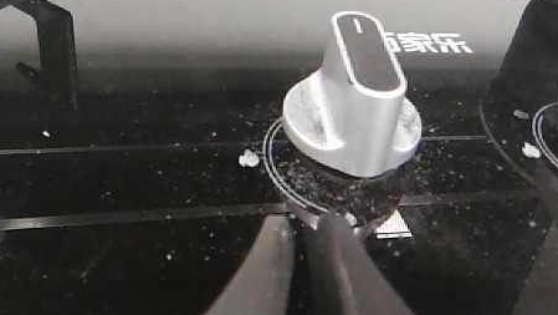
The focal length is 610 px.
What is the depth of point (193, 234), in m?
0.16
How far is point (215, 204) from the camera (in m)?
0.17
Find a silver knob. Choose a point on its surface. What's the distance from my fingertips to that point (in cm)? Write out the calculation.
Where the fingertips would meet: at (305, 260), depth ≈ 11.6 cm
Silver knob: at (349, 116), depth ≈ 16.8 cm
Ahead = object depth − fingertip depth = 16.8 − 11.6 = 5.2 cm
Right of the fingertips ≈ 1.2 cm
Down from the fingertips ≈ -2.5 cm
Straight-line distance = √(ahead² + right² + down²) = √(5.2² + 1.2² + (-2.5)²) = 5.9 cm
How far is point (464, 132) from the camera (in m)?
0.22
